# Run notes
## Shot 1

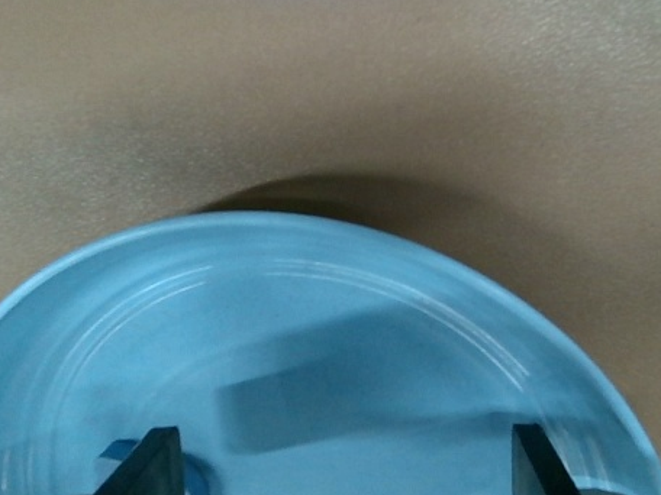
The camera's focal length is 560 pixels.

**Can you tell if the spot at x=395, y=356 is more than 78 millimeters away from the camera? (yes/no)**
yes

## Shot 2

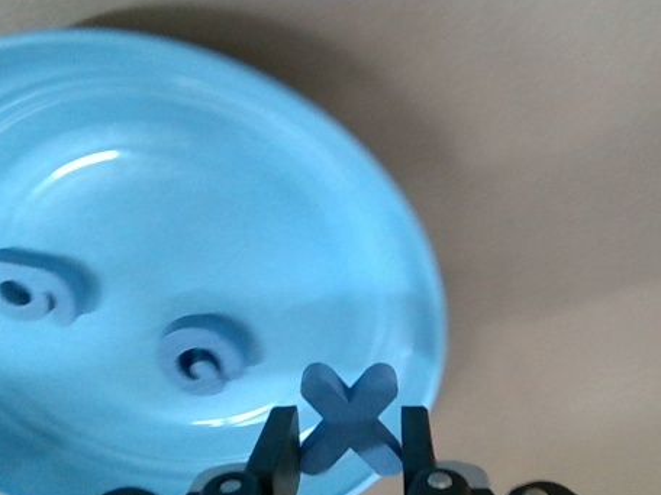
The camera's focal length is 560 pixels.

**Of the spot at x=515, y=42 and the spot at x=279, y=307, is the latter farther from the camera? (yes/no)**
yes

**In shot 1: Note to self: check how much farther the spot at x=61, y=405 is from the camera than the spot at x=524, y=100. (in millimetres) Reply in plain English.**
Behind the spot at x=524, y=100, at a greater camera distance, sits the spot at x=61, y=405, by 40 millimeters.

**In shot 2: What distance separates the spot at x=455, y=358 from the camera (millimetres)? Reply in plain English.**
Measured from the camera, the spot at x=455, y=358 is 218 millimeters away.

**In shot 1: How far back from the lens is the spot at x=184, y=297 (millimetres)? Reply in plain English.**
The z-distance from the camera to the spot at x=184, y=297 is 155 millimeters.

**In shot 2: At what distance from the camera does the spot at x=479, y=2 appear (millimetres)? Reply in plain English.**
The spot at x=479, y=2 sits 159 millimeters from the camera.

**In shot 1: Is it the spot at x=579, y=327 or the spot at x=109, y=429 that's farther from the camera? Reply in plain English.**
Of the spot at x=579, y=327 and the spot at x=109, y=429, the camera is farther from the spot at x=109, y=429.

